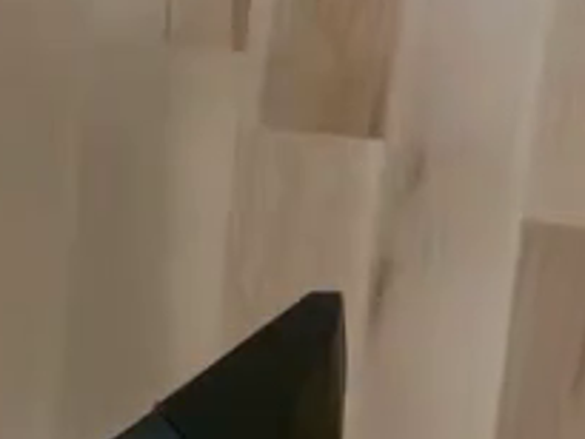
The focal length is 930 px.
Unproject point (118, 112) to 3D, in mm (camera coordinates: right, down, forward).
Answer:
(-50, -32, 282)

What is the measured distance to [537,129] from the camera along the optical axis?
10.56 inches

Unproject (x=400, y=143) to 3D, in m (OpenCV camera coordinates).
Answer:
(0.033, -0.023, 0.273)

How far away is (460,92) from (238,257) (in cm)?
8.3

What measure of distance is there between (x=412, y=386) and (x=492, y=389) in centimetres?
2.4

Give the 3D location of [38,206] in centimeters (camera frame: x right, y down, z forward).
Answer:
(-7.4, -0.4, 28.7)

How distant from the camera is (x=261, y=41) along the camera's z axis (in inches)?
10.84

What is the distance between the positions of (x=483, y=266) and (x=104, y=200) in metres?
0.115

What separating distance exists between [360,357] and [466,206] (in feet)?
0.182

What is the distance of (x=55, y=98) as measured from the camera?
28.4 cm

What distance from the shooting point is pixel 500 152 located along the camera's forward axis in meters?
0.270

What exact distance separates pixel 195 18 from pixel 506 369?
0.140 m

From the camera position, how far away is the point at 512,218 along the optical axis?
271 millimetres

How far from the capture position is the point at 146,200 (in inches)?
11.16

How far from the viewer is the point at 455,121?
271mm

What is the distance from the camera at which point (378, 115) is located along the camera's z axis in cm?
27.3

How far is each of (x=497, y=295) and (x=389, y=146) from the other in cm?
5.5

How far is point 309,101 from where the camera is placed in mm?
275
